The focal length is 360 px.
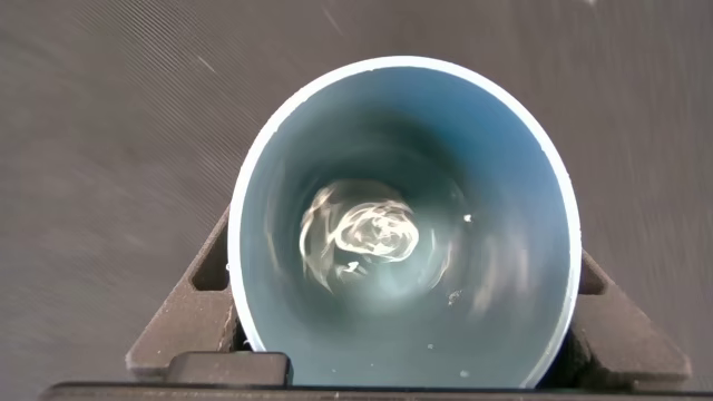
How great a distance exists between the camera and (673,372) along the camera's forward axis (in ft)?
0.206

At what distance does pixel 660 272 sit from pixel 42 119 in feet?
1.064

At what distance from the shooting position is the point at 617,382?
0.064 m

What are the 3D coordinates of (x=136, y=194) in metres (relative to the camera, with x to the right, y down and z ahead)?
(-0.108, -0.002, 0.182)

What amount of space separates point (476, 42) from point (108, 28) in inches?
7.85

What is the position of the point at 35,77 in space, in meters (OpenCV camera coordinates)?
(-0.167, -0.065, 0.190)

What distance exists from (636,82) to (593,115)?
3.0cm

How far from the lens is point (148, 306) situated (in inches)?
6.88

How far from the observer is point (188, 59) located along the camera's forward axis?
0.191 metres

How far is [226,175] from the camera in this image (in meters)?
0.183

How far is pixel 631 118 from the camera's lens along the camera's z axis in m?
0.187

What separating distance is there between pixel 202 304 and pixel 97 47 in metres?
0.187

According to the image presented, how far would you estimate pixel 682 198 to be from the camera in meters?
0.182

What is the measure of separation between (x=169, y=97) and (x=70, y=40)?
0.213 ft

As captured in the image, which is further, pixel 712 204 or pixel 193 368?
pixel 712 204

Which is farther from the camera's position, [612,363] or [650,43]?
[650,43]

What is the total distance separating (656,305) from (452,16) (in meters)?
0.180

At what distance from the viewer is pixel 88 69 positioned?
0.624ft

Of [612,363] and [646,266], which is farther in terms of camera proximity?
[646,266]

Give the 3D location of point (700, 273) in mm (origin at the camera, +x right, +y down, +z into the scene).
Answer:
(174, 37, 177)

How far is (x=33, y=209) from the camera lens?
0.591 feet
